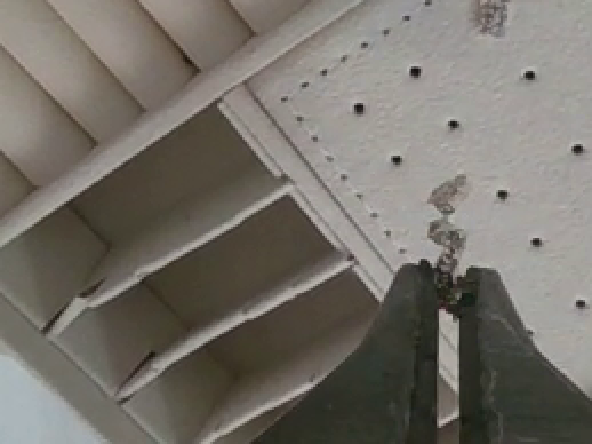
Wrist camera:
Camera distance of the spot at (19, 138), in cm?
19.5 cm.
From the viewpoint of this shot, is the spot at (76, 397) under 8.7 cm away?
No.
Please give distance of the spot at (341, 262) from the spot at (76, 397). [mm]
60 mm.
